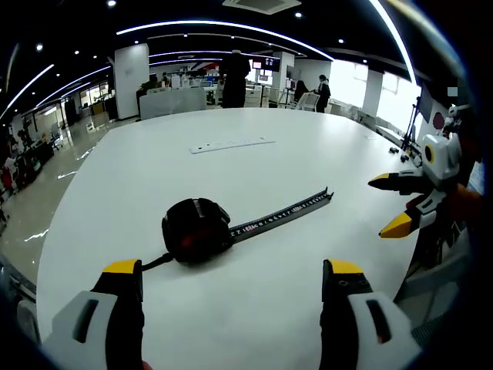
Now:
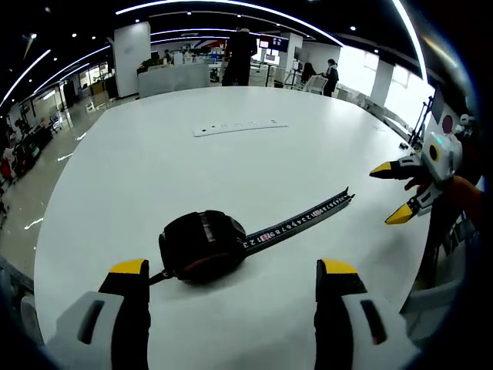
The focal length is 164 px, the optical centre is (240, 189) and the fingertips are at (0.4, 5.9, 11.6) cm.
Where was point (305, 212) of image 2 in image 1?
[285, 208]
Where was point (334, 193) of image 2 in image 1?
[314, 192]
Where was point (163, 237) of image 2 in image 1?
[166, 219]
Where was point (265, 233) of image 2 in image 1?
[250, 225]
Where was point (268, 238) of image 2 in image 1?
[252, 229]
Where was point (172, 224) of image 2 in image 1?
[173, 208]
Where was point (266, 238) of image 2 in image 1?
[251, 229]
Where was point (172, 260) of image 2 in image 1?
[173, 240]
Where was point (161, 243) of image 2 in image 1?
[164, 225]
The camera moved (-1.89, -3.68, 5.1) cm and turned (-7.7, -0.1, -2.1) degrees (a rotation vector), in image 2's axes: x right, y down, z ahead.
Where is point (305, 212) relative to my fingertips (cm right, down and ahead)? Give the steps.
Same point in image 1: (285, 208)
Lens distortion: small
Corrected for the turn = (285, 208) rotated by (7.7, 0.1, 2.1) degrees = (285, 188)
Shift in y = 188 - 212 = -24 px
Pixels from centre = 188 - 189 = -1 px
Depth = (focal length * move down - pixels from centre * move ahead) / shift = (164 * (-3.68) - (-1) * 5.1) / (-24) = (-603.52 - (-5.1)) / (-24) = -598.42 / (-24) = 24.9 cm
Right of the camera: about 10.6 cm
Down from the camera: about 3.7 cm
From the fingertips = (right, down, depth) - fingertips = (10.6, 3.7, 24.9) - (0.4, 5.9, 11.6) = (10.2, -2.2, 13.3) cm
Between the fingers? no
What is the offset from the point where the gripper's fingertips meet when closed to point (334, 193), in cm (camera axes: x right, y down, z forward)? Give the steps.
Same point in image 1: (314, 192)
Lens distortion: too large to triangulate
Estimated depth: about 29.4 cm
Right of the camera: about 19.2 cm
Down from the camera: about 0.8 cm
From the fingertips = (right, down, depth) - fingertips = (19.2, 0.8, 29.4) - (0.4, 5.9, 11.6) = (18.8, -5.1, 17.8) cm
Between the fingers? no
